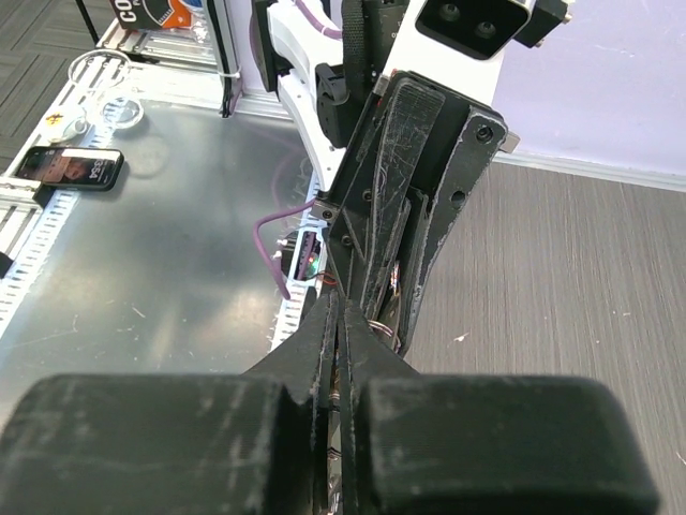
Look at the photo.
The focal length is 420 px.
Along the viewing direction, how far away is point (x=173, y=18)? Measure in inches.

31.4 in from the camera.

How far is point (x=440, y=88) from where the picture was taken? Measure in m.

Around 0.198 m.

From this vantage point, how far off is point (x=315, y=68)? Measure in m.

I'd estimate 0.365 m.

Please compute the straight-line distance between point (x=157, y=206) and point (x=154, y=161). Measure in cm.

Around 8.9 cm, point to point.

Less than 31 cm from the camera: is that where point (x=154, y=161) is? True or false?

False.

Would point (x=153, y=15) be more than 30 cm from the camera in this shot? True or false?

True.

